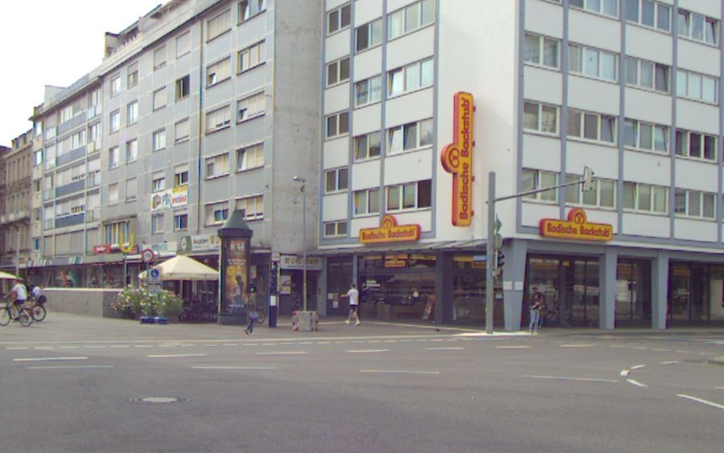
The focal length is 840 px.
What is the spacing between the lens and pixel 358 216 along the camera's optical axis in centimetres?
4445

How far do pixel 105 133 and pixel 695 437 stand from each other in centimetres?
6307

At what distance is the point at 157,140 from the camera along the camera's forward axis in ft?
190

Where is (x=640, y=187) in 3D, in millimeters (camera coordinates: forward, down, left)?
(42086, -1710, -12975)

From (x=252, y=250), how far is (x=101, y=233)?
24165 mm

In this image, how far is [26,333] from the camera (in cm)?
2114

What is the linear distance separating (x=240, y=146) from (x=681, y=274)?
2824cm

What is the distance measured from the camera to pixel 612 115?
4084 cm

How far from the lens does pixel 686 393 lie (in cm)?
1182

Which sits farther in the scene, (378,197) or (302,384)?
(378,197)

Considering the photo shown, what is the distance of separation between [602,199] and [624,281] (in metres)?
7.86

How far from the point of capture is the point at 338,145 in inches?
1816

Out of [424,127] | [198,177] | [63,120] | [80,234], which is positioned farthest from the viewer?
[63,120]

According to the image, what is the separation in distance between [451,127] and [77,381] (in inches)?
1122

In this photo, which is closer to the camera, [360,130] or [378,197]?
[378,197]

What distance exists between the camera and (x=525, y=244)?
41980 millimetres

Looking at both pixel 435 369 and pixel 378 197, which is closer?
pixel 435 369

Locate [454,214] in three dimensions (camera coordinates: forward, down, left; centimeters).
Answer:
(3751, -47, -389)

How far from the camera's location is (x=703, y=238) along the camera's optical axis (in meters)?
44.9

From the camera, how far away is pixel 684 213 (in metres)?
43.9

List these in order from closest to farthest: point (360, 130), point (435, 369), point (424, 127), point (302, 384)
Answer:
point (302, 384), point (435, 369), point (424, 127), point (360, 130)

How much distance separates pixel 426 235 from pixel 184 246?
19266 mm

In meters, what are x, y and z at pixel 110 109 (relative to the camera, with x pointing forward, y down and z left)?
(65.92, -9.11, 20.23)
